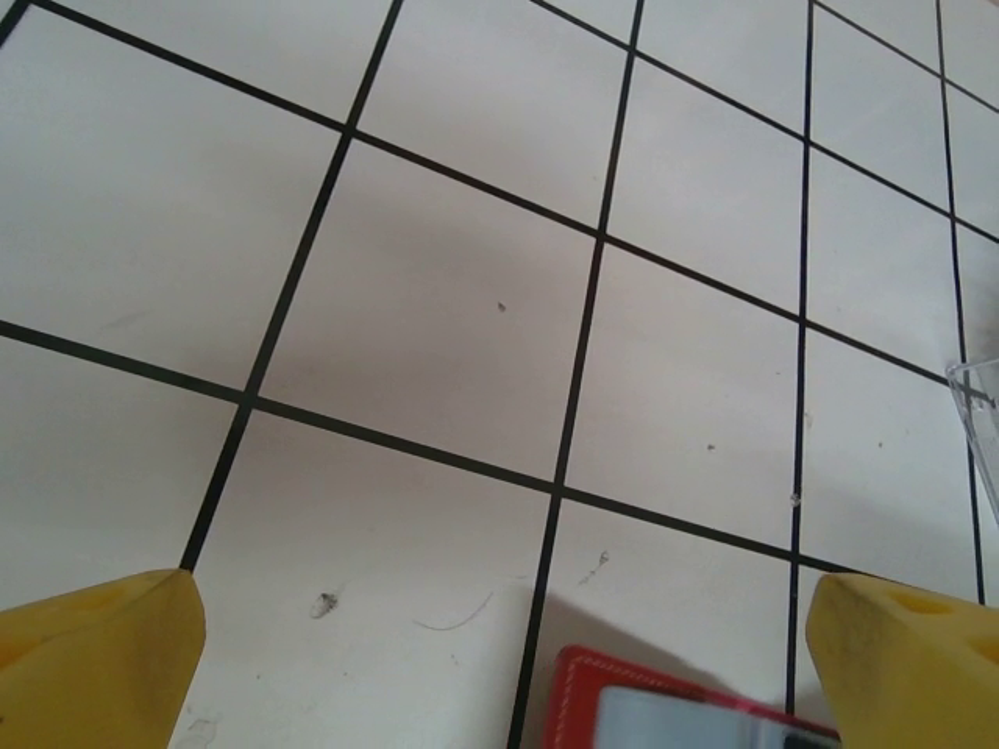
Based on the wrist camera, what up or down move of the end effector aligns it with the card holder at <625, 710>?
A: down 3.7 inches
B: up 3.7 inches
=> A: down 3.7 inches
I'd like the distance from the camera to the card holder at <625, 710>.
A: 4.0 inches
B: 2.2 inches
C: 12.5 inches
D: 7.0 inches
=> D: 7.0 inches
Which side of the fingers is the card holder at <625, 710> on, and how far over?
A: left 1.4 inches
B: right 1.4 inches
=> B: right 1.4 inches
